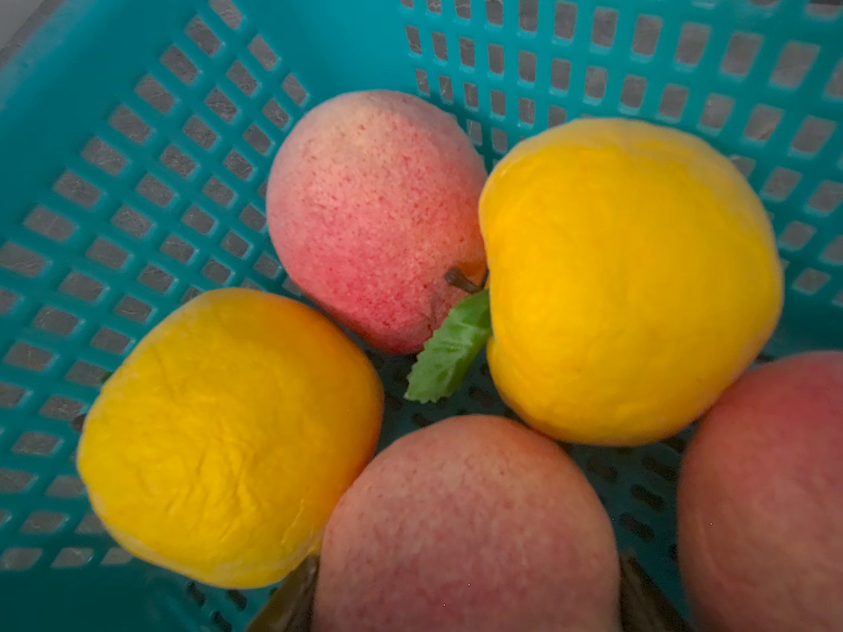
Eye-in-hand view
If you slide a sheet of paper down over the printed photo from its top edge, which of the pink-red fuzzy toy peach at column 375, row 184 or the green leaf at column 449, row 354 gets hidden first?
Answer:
The pink-red fuzzy toy peach.
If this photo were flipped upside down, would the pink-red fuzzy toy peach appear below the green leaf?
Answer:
Yes.
